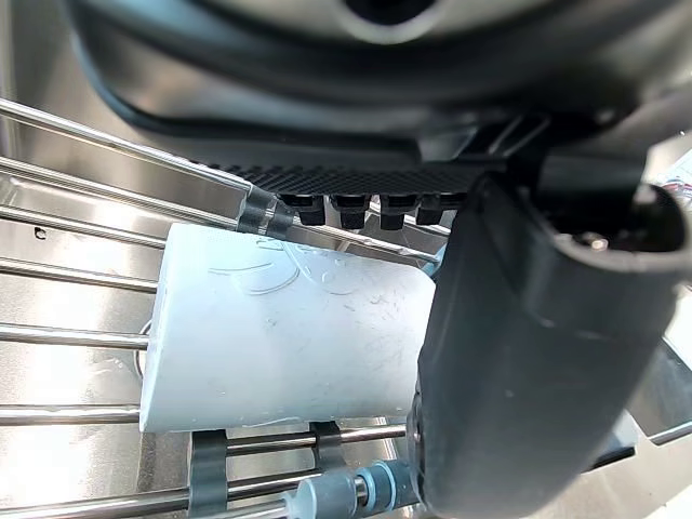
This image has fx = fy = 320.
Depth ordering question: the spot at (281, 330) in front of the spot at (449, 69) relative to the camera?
no

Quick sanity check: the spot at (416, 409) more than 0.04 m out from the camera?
yes

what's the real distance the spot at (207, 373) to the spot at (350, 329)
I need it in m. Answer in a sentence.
As the crow flies, the spot at (207, 373) to the spot at (350, 329) is 0.05 m.

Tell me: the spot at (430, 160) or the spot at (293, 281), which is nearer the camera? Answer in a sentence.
In this photo, of the spot at (430, 160) and the spot at (293, 281), the one closer to the camera is the spot at (430, 160).

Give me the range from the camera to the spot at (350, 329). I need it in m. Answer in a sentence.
The spot at (350, 329) has a depth from the camera of 0.12 m.

